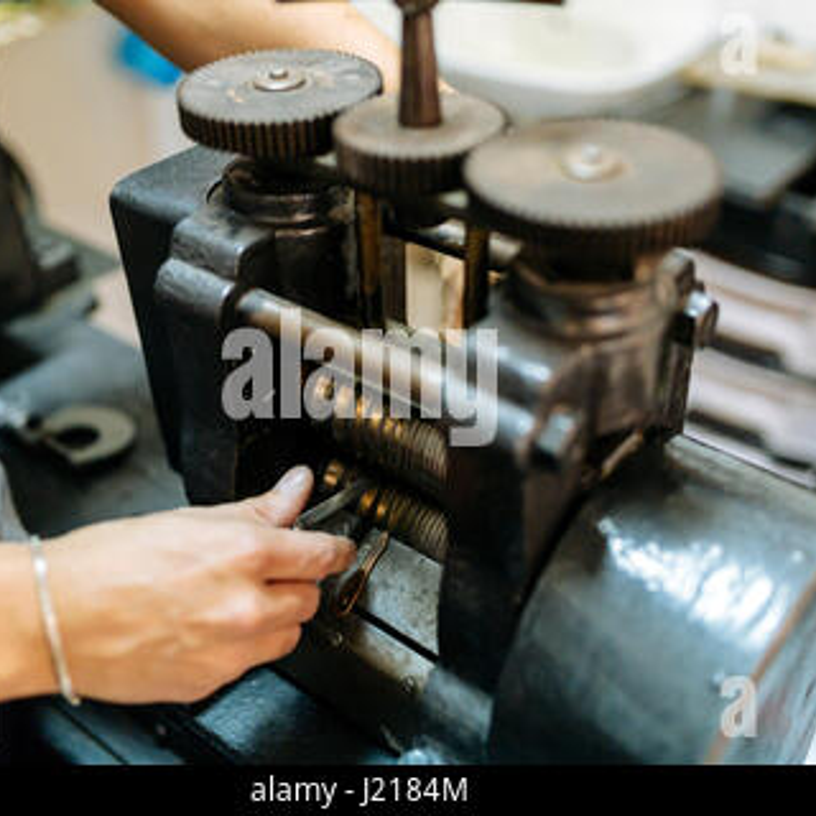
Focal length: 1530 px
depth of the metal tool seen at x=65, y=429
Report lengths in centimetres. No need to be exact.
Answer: 80 cm or so.
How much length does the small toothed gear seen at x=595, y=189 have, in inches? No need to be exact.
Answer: Roughly 3 in at its longest.
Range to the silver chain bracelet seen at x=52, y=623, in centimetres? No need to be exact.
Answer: Roughly 52 cm from the viewpoint.
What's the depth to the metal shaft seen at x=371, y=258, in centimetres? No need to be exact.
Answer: 58 cm.
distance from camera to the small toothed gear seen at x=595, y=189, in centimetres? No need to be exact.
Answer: 48 cm, roughly.
